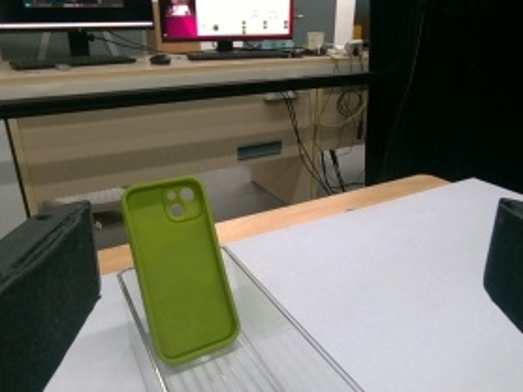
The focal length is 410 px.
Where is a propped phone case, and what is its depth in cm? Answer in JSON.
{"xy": [181, 268], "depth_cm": 36.0}
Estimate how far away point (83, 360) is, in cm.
35.0
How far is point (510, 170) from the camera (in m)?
1.449
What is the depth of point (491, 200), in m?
0.639
